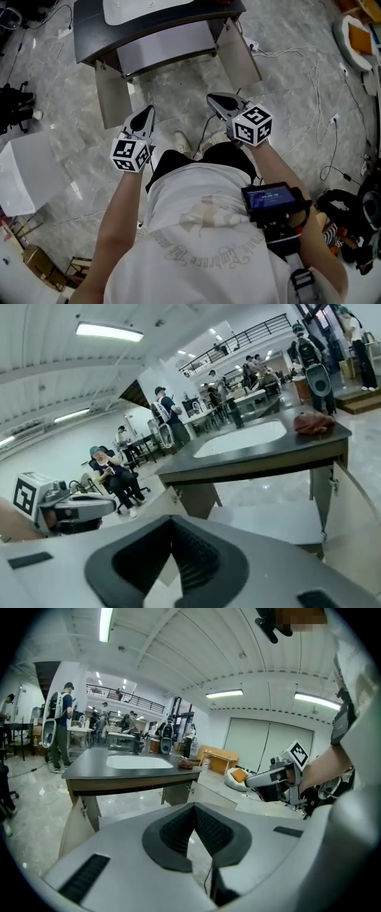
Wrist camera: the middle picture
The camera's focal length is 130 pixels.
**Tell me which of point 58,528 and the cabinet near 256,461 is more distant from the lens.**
the cabinet near 256,461

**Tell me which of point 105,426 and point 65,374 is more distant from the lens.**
point 105,426

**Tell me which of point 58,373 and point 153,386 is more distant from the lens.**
point 153,386

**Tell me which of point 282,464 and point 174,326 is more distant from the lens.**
point 174,326

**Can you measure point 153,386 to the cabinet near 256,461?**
~12.2 feet

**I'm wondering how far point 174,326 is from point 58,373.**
~8.6 feet

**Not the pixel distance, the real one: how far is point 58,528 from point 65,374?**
~10.9 feet

